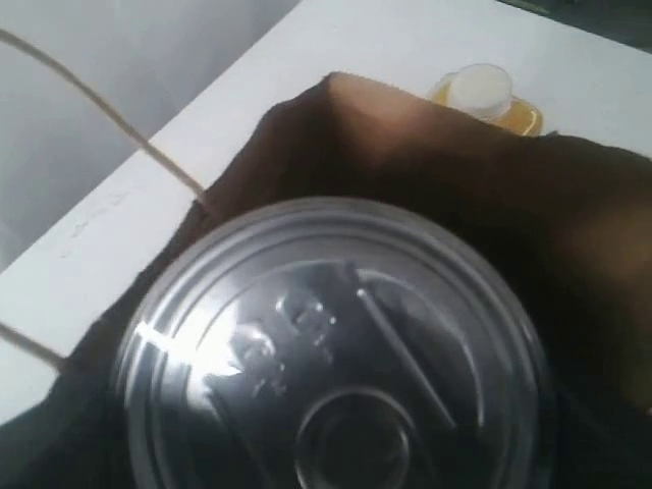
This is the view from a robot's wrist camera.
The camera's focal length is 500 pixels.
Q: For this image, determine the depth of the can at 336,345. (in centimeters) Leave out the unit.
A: 8.3
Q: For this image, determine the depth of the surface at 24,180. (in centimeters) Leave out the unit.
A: 54.4
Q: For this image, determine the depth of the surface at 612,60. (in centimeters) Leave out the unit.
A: 53.0
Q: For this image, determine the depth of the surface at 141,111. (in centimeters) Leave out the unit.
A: 62.3
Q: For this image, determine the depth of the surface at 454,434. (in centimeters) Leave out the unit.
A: 7.8
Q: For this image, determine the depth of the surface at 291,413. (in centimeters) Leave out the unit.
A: 7.8
